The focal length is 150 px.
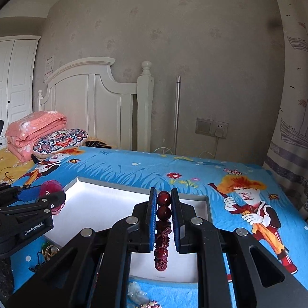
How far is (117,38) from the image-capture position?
2.514ft

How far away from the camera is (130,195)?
0.941 ft

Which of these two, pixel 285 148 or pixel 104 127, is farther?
pixel 104 127

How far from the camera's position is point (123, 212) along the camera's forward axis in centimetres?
25.4

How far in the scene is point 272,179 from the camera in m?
0.368

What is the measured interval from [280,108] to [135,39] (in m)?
0.900

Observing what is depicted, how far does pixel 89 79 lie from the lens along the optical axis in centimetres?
89.9

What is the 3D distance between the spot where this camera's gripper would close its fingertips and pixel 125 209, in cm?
16.2

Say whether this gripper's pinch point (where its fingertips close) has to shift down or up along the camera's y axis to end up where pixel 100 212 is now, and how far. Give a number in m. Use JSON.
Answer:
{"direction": "down", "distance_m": 0.071}

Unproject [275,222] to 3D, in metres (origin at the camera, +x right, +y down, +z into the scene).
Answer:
(0.256, 0.145, 0.203)

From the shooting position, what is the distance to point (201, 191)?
0.327 m

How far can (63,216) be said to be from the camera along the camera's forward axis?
0.741ft

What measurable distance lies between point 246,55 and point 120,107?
2.659 ft

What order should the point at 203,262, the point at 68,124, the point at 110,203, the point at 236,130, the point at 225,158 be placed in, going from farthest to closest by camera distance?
1. the point at 68,124
2. the point at 225,158
3. the point at 236,130
4. the point at 110,203
5. the point at 203,262

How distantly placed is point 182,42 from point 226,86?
0.356 meters

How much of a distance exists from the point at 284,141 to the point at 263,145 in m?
0.313

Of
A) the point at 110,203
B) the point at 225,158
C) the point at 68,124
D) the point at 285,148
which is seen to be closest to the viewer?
the point at 110,203

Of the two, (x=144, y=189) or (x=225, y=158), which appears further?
(x=225, y=158)

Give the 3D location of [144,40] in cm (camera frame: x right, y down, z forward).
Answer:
(-6.8, -70.8, 71.1)

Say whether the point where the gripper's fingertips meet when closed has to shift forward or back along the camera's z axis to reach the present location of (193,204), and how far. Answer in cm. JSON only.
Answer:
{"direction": "forward", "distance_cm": 13.8}

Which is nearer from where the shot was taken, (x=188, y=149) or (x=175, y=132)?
(x=175, y=132)

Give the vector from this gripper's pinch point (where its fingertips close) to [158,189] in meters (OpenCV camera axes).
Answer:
(0.003, 0.044, 0.205)

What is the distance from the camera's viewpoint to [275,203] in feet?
0.845

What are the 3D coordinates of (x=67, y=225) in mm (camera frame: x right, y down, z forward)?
(-159, 128, 208)

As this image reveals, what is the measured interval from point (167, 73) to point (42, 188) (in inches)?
31.48

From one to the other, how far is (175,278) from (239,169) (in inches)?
16.14

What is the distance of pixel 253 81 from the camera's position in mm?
562
